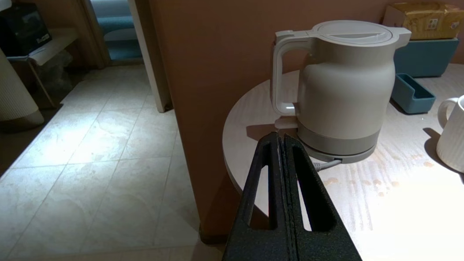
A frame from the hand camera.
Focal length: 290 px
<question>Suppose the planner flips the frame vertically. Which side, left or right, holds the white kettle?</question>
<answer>Right</answer>
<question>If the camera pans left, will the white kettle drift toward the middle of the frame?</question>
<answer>No</answer>
